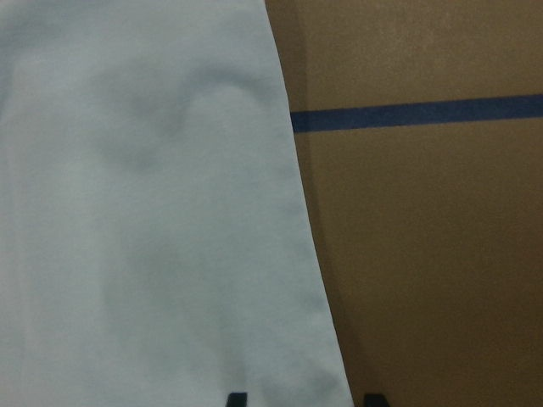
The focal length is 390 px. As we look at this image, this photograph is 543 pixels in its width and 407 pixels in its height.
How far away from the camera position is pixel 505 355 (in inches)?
6.10

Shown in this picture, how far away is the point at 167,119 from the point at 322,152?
0.075 metres

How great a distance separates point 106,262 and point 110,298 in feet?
0.054

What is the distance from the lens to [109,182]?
0.612 ft

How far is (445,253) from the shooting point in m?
0.163

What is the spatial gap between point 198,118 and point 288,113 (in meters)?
0.042

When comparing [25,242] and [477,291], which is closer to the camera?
[477,291]

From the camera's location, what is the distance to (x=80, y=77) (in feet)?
0.647

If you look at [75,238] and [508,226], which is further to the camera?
[75,238]

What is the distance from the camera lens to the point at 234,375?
6.63 inches

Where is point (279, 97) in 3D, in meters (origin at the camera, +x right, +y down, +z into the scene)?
(0.003, -0.047, 0.176)

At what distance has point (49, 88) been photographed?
0.657 feet

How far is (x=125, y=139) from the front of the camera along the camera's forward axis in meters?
0.188

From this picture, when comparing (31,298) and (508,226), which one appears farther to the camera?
(31,298)

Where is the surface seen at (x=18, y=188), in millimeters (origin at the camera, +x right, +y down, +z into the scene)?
(-127, -7, 195)

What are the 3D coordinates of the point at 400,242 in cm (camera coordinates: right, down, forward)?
(5.4, 1.7, 16.6)

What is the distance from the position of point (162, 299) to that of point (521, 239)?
6.07 inches

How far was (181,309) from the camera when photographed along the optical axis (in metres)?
0.175

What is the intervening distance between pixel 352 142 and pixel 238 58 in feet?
0.215

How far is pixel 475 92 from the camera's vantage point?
0.555 ft
